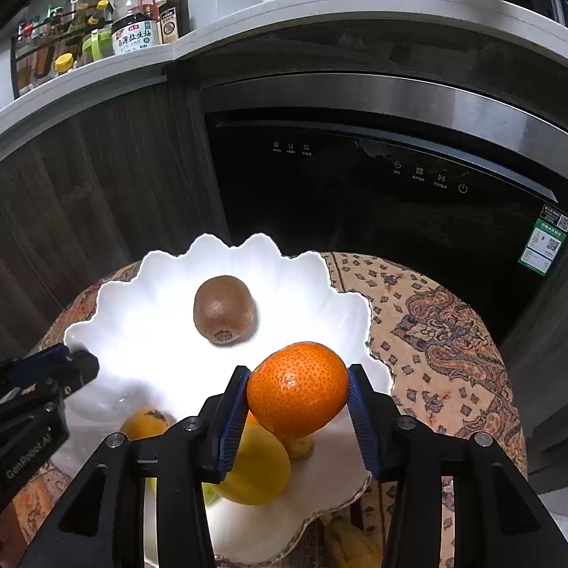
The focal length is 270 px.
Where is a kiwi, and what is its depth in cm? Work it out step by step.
Pixel: (224, 309)
Opposite edges: (193, 318), (255, 303)
Span in the image = √((255 − 193)² + (318 − 303)²) = 64 px
Actual span ≈ 5.8 cm
Distance from the camera = focal length × actual span / span in the image = 270 × 5.8 / 64 = 24.5 cm
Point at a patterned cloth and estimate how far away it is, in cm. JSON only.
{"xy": [433, 331], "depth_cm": 24.8}
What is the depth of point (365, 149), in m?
0.29
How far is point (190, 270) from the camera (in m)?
0.27
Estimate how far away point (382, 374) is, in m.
0.16
